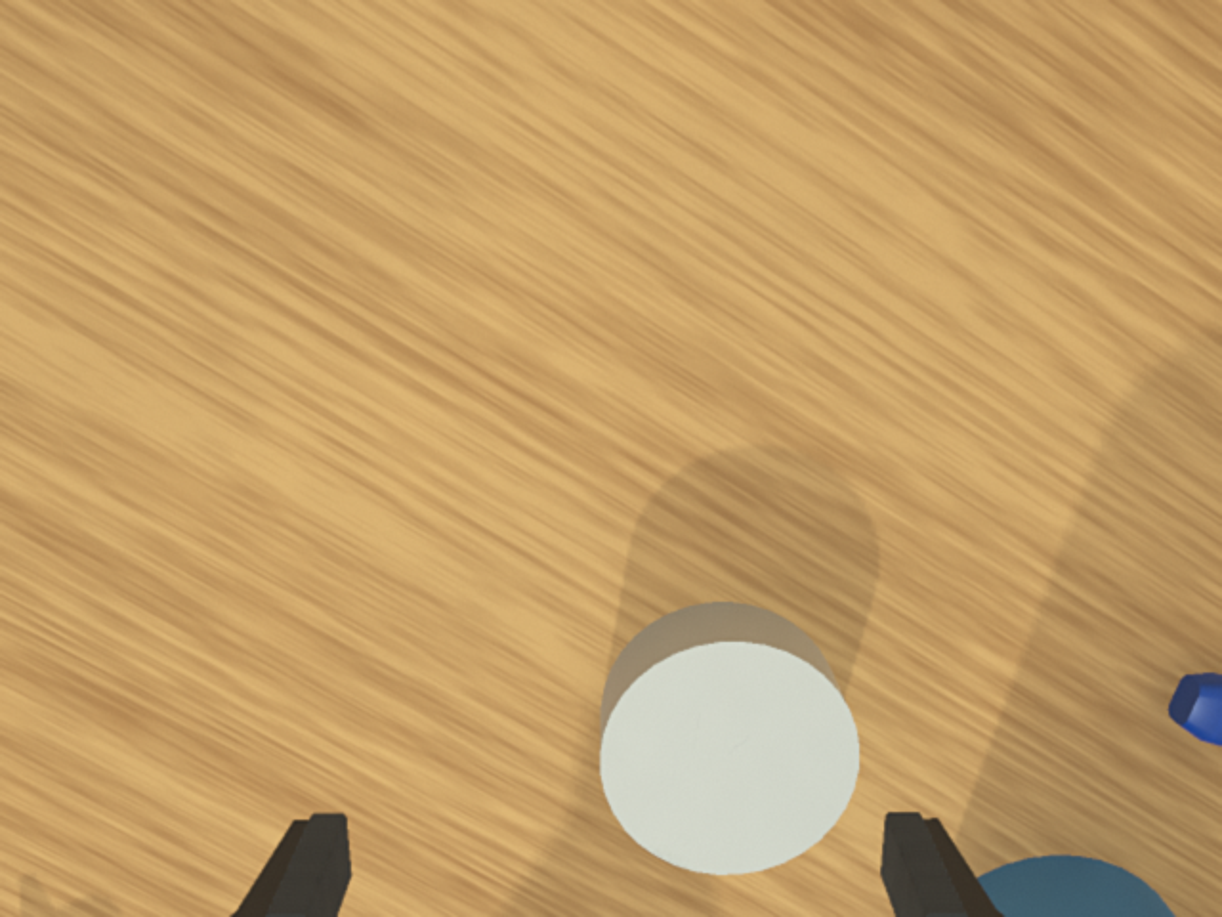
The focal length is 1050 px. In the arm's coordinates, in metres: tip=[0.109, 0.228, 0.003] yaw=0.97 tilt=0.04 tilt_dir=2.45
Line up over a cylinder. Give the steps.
Cylinder: at (726, 740)
Where the gripper would land: (613, 618)
Error right in the picture ~ 0.025 m
Error up in the picture ~ -0.019 m
Picture right, in the arm's axes = (cos(yaw), sin(yaw)) = (cos(0.97), sin(0.97)) = (0.565, 0.825)
Picture up, in the arm's axes = (-sin(yaw), cos(yaw)) = (-0.825, 0.565)
Move = error right * picture right + error up * picture up = 0.025 * (0.565, 0.825) + (-0.019) * (-0.825, 0.565) = (0.030, 0.010) m
New position = tip + move = (0.109, 0.228) + (0.030, 0.010) = (0.139, 0.238) m
Distance to move = sqrt(0.030**2 + 0.010**2) = 0.032 m
Lined up already (within 0.02 m)? 0.032 >= 0.02, so no
